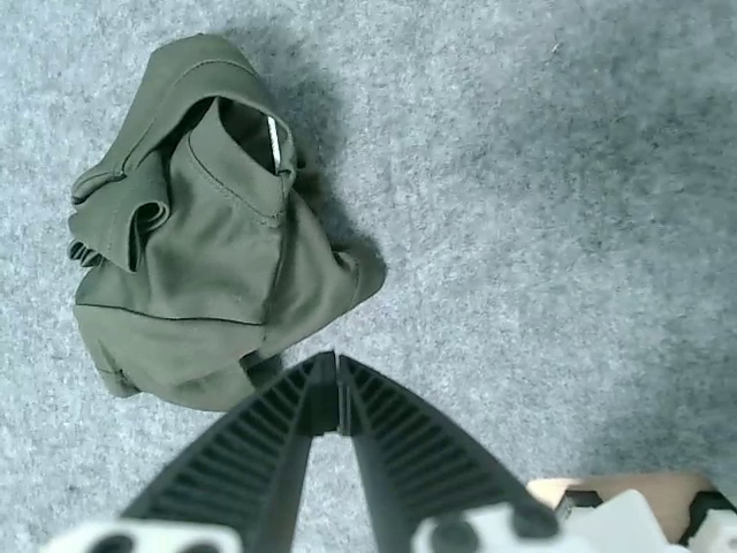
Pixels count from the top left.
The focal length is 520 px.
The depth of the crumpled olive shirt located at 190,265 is 22.8 cm.
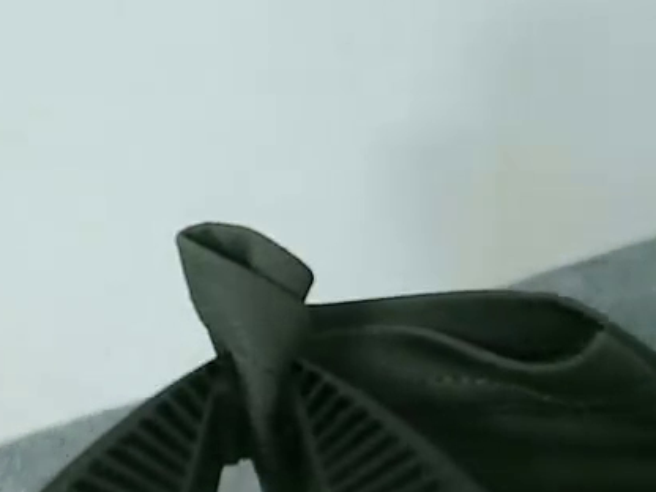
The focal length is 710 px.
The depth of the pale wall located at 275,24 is 30.7 cm.
